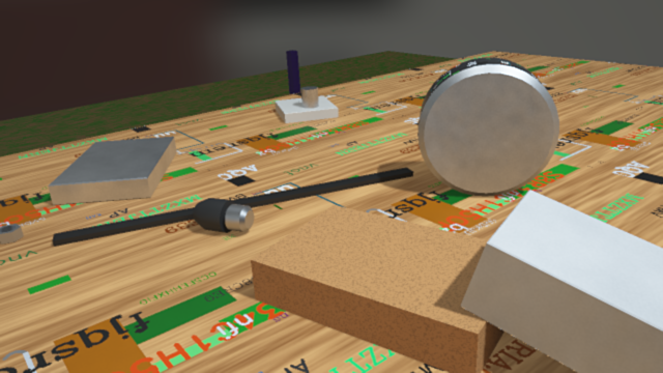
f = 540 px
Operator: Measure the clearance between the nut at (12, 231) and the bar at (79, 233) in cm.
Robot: about 2.3 centimetres
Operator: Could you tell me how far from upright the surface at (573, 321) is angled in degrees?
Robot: about 0 deg
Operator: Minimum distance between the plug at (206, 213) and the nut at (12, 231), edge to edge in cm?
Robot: about 10.7 centimetres
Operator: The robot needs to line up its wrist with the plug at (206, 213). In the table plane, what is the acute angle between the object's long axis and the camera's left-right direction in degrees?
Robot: about 22 deg
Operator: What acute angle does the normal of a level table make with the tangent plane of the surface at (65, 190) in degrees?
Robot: about 1 deg
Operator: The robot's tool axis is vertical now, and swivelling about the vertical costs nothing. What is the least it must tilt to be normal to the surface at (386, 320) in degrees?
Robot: about 90 deg
